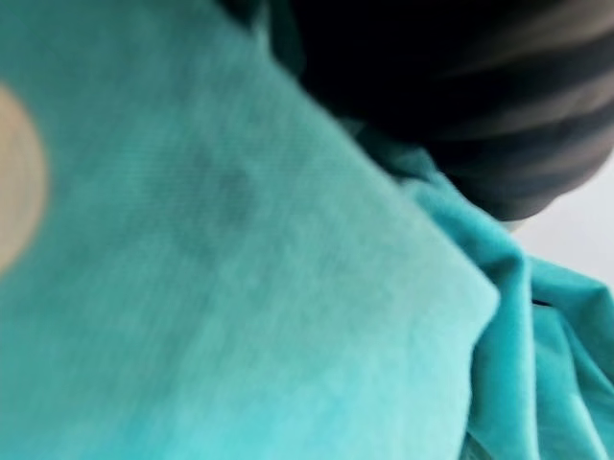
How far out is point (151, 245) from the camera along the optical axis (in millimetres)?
53

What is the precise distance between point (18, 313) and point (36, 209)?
17 millimetres

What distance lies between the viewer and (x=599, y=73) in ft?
0.205

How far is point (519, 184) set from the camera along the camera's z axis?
77 millimetres

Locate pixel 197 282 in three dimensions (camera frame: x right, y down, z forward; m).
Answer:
(-0.021, 0.006, 0.054)

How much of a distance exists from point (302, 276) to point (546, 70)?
0.213 ft

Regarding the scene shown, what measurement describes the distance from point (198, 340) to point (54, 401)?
20mm

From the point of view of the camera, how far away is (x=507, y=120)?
68 mm

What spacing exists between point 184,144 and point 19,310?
3.7 cm

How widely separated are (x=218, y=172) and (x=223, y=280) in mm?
20

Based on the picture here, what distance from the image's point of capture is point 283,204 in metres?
0.057

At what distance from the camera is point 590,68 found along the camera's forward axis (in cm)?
6.2

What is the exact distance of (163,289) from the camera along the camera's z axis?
0.172ft

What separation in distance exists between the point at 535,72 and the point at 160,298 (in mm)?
85

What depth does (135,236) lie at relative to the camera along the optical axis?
2.05 inches

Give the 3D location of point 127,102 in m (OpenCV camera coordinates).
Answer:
(-0.033, -0.025, 0.053)

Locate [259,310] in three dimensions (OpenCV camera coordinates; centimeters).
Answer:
(-1.0, 1.1, 5.4)

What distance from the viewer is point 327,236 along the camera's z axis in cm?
5.4
